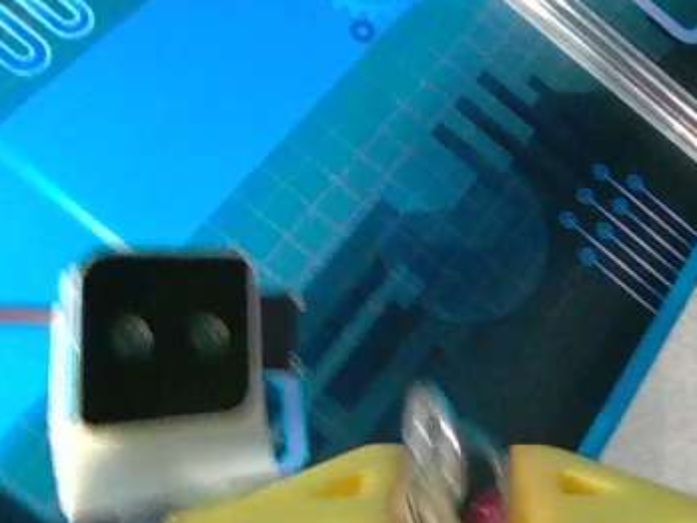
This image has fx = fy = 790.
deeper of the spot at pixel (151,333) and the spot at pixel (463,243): spot at pixel (463,243)
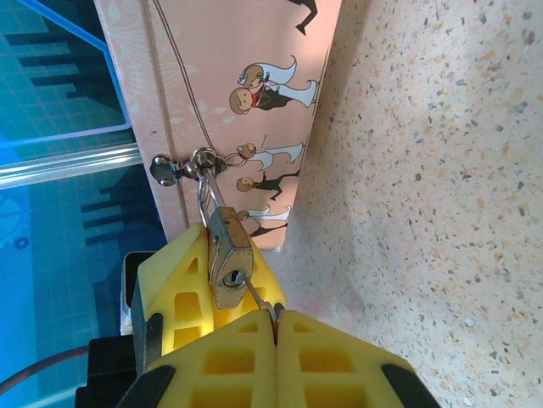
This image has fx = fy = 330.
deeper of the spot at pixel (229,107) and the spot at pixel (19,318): spot at pixel (19,318)
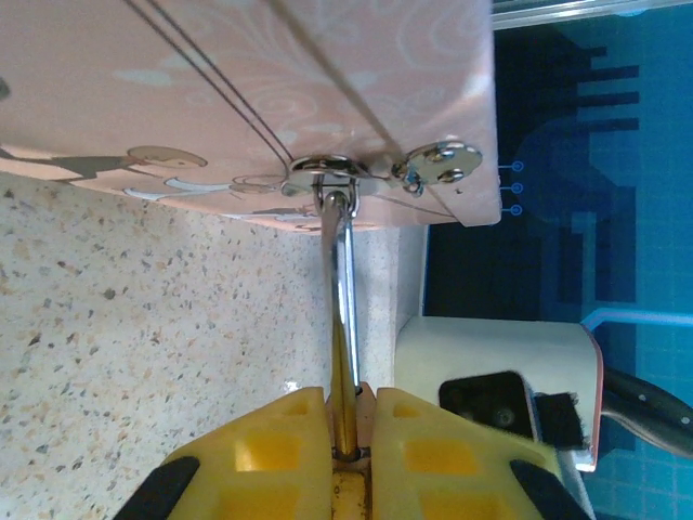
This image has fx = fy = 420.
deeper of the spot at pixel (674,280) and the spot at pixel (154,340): spot at pixel (674,280)
